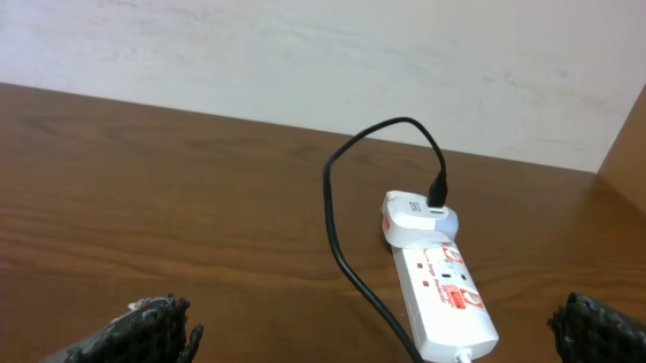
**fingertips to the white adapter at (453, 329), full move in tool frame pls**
right: 6.5 centimetres, down: 13.1 centimetres, forward: 13.7 centimetres

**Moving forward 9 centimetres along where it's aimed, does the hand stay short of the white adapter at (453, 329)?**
yes

